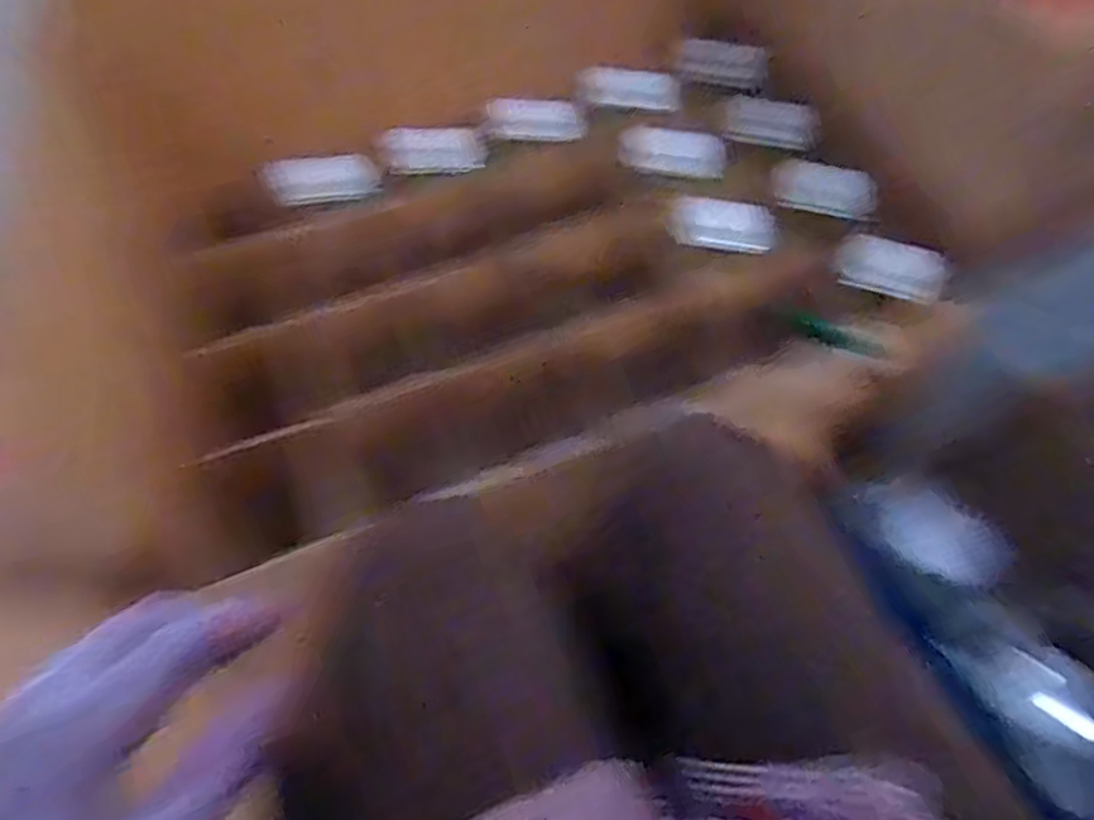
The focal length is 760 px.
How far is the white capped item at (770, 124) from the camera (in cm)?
78.1
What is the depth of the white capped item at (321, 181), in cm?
77.6
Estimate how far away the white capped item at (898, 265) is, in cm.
66.4
